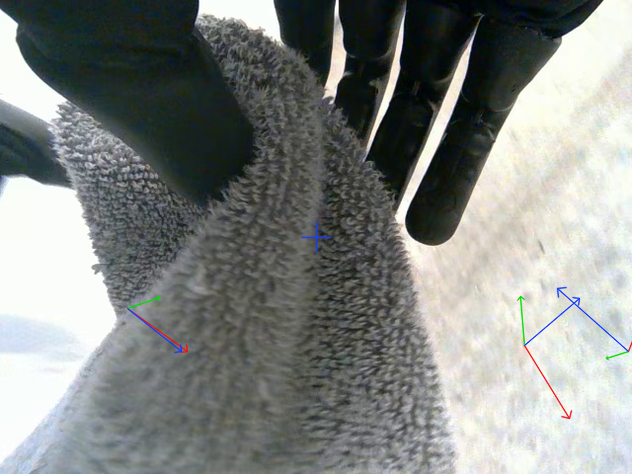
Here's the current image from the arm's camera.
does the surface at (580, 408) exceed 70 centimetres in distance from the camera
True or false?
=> False.
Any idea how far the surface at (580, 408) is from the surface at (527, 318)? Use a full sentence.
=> The direct distance between the surface at (580, 408) and the surface at (527, 318) works out to 12.9 centimetres.
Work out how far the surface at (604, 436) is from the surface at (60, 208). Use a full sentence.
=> The actual distance between the surface at (604, 436) and the surface at (60, 208) is close to 87.6 centimetres.
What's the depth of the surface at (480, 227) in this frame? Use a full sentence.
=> Measured from the camera, the surface at (480, 227) is 63.3 centimetres away.
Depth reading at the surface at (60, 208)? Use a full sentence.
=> The z-distance from the camera to the surface at (60, 208) is 65.6 centimetres.
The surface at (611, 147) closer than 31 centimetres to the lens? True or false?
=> False.
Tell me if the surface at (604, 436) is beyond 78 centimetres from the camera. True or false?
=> False.
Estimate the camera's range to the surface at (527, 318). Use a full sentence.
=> Looking through the camera, the surface at (527, 318) is about 57.1 centimetres away.
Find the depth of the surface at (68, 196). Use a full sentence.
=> Seen from the camera, the surface at (68, 196) lies at a depth of 69.0 centimetres.
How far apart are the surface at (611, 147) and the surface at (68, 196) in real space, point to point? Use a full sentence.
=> The surface at (611, 147) and the surface at (68, 196) are 88.1 centimetres apart.
